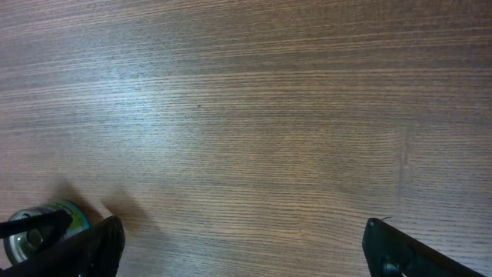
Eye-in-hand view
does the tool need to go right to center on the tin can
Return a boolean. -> False
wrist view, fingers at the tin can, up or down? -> Down.
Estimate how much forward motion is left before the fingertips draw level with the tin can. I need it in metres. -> 0.099 meters.
